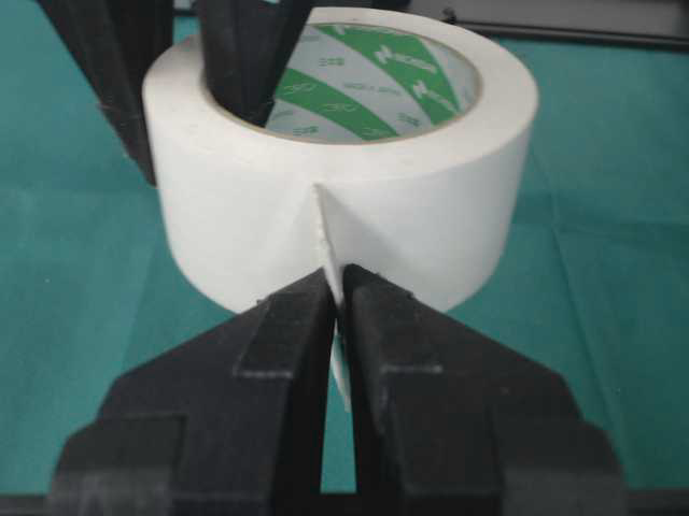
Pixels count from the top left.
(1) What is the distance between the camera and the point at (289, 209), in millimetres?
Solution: 147 mm
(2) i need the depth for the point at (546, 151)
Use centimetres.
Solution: 52.0 cm
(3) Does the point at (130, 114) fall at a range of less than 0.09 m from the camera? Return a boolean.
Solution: false
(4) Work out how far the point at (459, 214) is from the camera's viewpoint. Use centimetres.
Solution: 15.7 cm
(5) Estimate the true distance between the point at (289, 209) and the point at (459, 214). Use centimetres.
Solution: 3.8 cm
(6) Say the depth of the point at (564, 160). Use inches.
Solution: 20.2 in
